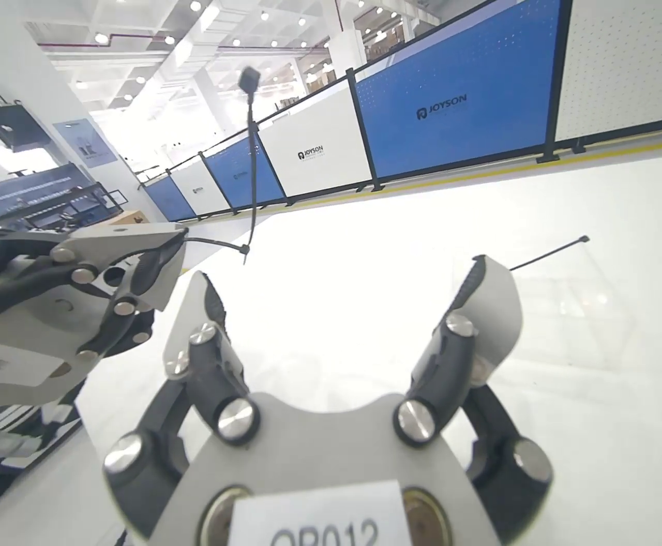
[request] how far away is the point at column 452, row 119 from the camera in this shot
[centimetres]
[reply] It's roughly 146.9 centimetres from the lens.
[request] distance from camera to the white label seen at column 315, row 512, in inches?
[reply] 1.7 inches, roughly.
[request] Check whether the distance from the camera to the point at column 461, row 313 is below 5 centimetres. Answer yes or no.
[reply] No
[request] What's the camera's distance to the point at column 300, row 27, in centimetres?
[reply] The depth is 454.0 centimetres.
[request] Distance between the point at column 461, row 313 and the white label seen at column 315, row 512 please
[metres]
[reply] Roughly 0.064 metres.
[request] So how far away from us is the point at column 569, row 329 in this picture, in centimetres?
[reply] Roughly 18.0 centimetres.
